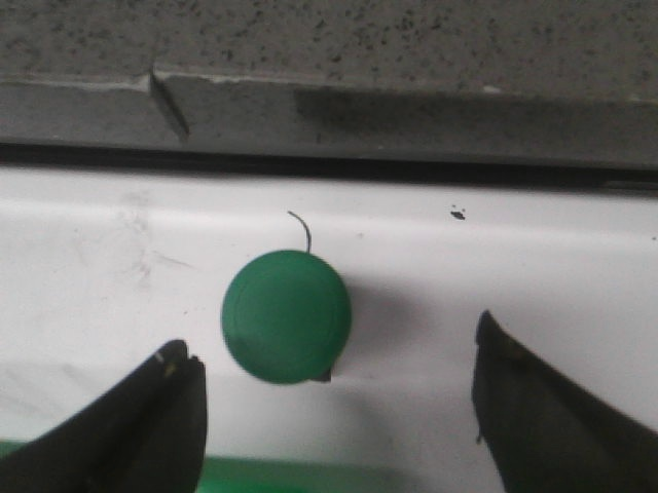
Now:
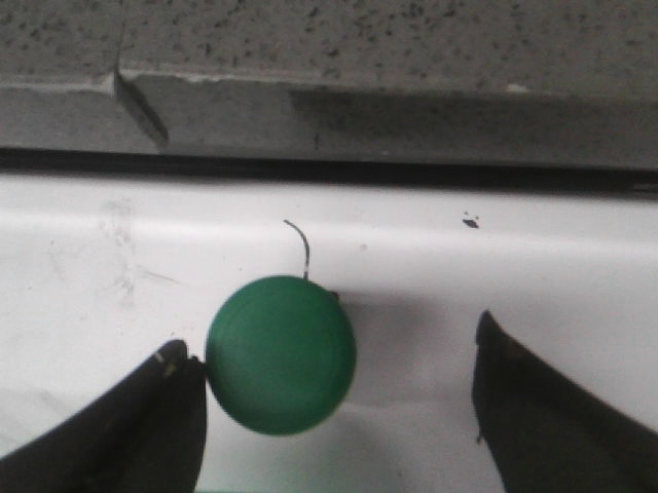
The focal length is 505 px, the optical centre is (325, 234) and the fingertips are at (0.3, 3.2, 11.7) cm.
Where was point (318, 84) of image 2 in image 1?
[323, 85]
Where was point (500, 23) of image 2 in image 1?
[477, 34]
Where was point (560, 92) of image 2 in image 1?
[528, 93]
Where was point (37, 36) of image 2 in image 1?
[84, 42]
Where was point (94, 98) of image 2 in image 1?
[131, 95]
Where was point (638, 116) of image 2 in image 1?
[595, 114]
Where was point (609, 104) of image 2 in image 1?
[570, 103]
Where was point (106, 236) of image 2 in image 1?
[126, 225]
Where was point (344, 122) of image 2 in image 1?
[345, 118]
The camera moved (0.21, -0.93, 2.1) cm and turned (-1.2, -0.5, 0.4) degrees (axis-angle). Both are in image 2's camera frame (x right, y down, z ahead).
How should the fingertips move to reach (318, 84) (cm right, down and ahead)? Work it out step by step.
In image 1: (323, 85)
Lens distortion: small
With the camera's turn undone = (323, 85) rotated by (1.2, 0.5, -0.4) degrees = (326, 73)
Parallax in y = 73 - 84 = -11 px
Pixels from centre = 73 - 234 = -161 px
Depth = (focal length * move down - pixels from centre * move ahead) / parallax = (505 * (-0.93) - (-161) * 2.1) / (-11) = (-469.65 - (-338.1)) / (-11) = -131.55 / (-11) = 12.0 cm
Right of the camera = (x - centre x) * depth / focal length = (318 - 325) * 12.0 / 505 = -0.2 cm
Down from the camera = (y - centre y) * depth / focal length = (84 - 234) * 12.0 / 505 = -3.6 cm
Offset = (right, down, depth) - fingertips = (-0.2, -3.6, 12.0) - (0.3, 3.2, 11.7) = (-0.5, -6.8, 0.3) cm
Would the fingertips close on that exact spot? no
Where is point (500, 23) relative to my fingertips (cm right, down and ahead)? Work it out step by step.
In image 1: (477, 34)
Lens distortion: small
With the camera's turn undone = (477, 34) rotated by (1.2, 0.5, -0.4) degrees = (482, 20)
Parallax in x = 482 - 500 = -18 px
Pixels from centre = 482 - 325 = 157 px
Depth = (focal length * move right - pixels from centre * move ahead) / parallax = (505 * 0.21 - 157 * 2.1) / (-18) = (106.05 - 329.7) / (-18) = -223.65 / (-18) = 12.4 cm
Right of the camera = (x - centre x) * depth / focal length = (500 - 325) * 12.4 / 505 = 4.3 cm
Down from the camera = (y - centre y) * depth / focal length = (23 - 234) * 12.4 / 505 = -5.2 cm
Offset = (right, down, depth) - fingertips = (4.3, -5.2, 12.4) - (0.3, 3.2, 11.7) = (4.0, -8.4, 0.7) cm
Would the fingertips close on that exact spot? no
